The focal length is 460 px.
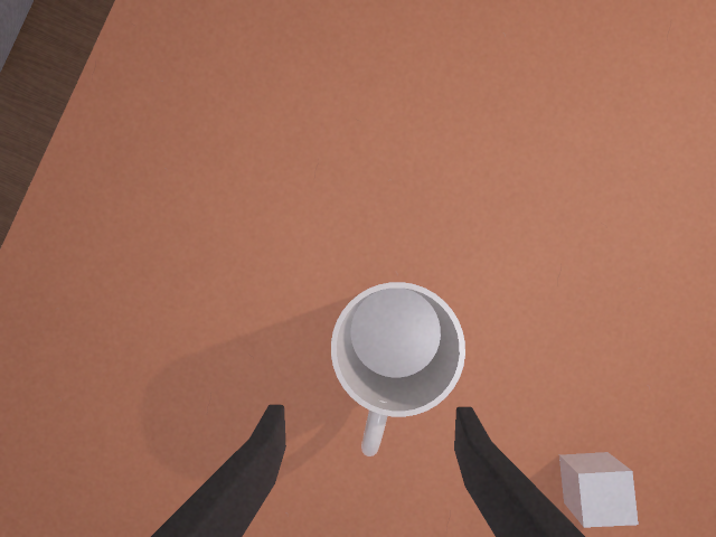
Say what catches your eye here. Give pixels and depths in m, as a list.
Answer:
- block (599, 489): 0.300 m
- mug (396, 354): 0.342 m

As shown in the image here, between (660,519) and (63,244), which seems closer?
(660,519)

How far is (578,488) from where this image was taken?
11.90 inches

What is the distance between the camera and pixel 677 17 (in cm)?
34.2

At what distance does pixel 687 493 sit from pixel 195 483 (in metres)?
0.359

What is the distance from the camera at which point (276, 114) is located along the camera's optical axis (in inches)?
14.18

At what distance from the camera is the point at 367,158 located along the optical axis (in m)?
0.354

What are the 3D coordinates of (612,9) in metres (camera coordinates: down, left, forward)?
(-0.194, -0.191, 0.346)

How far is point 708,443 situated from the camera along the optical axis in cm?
32.9

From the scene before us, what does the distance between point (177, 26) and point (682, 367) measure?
463 mm

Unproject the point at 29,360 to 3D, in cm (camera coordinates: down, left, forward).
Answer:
(7.3, 26.0, 36.6)

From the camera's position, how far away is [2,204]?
3.394 feet

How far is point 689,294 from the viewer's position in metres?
0.334

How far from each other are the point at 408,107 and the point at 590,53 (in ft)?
0.460

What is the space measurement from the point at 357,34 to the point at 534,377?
0.293 meters

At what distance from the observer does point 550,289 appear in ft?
1.118

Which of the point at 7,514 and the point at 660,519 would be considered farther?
the point at 7,514

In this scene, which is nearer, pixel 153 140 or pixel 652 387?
pixel 652 387
